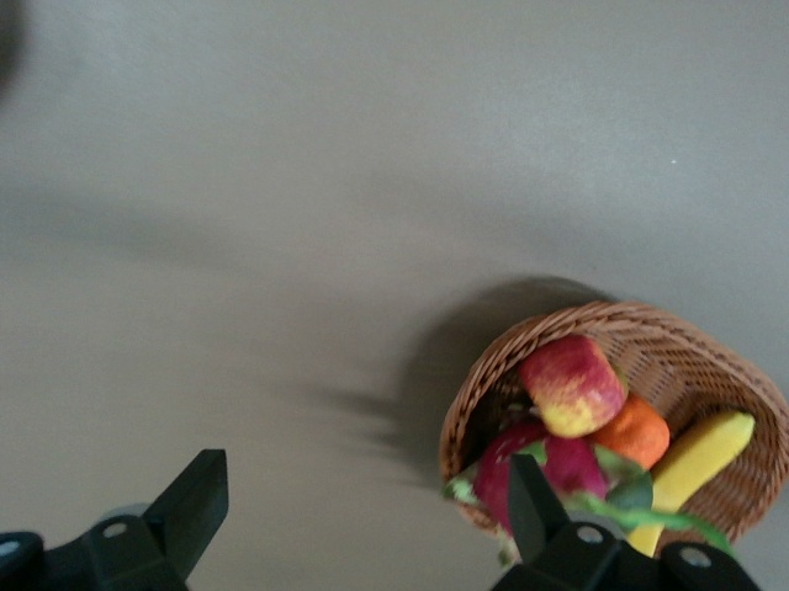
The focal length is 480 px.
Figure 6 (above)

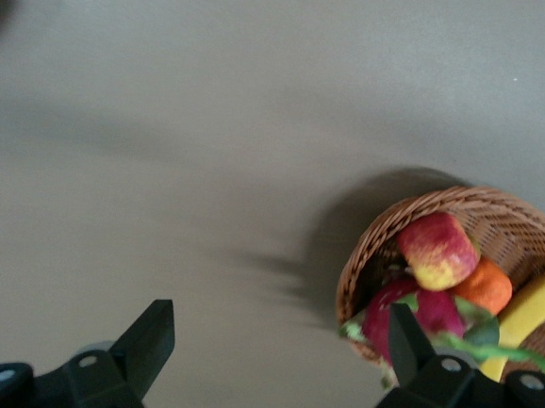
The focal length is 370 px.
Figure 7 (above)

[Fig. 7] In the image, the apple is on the right.
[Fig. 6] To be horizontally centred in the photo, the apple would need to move left.
